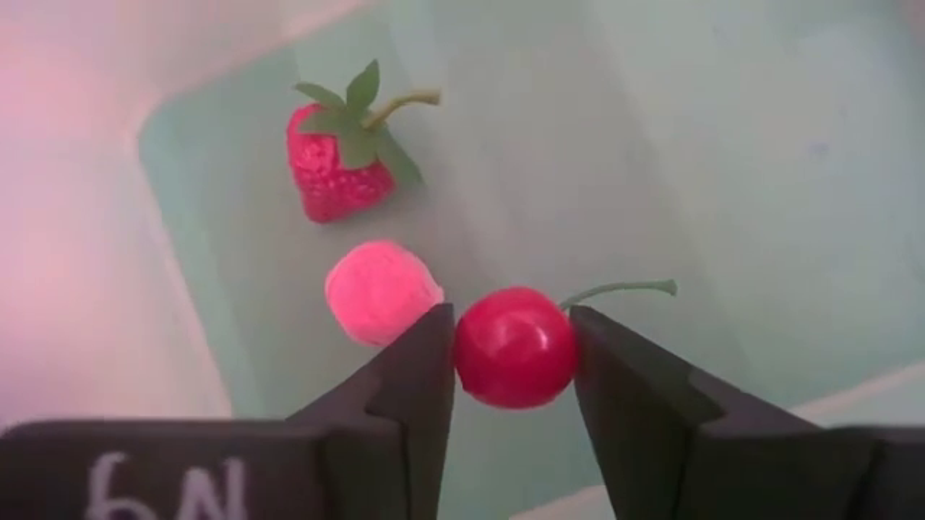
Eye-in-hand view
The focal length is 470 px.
Operator: Which side of the red strawberry seen at <334, 166> is the inner side, facing the round red cherry seen at <516, 347>, in the image, right or left?
Options: right | left
Robot: right
Operator: If a pointer landed on the round red cherry seen at <516, 347> when it was meant for the red strawberry seen at <334, 166>, which direction would correct it, left or right?
Options: right | left
Robot: left
Operator: Ranking the objects by how close they appear to the image's bottom edge, closest first, does the red strawberry seen at <334, 166> rank above the smooth pale pink fruit seen at <379, 291>?
Options: no | yes
Robot: no
Operator: After turning the picture upside down, would the round red cherry seen at <516, 347> end up nearer the top edge than the red strawberry seen at <334, 166>?
Options: yes | no
Robot: yes
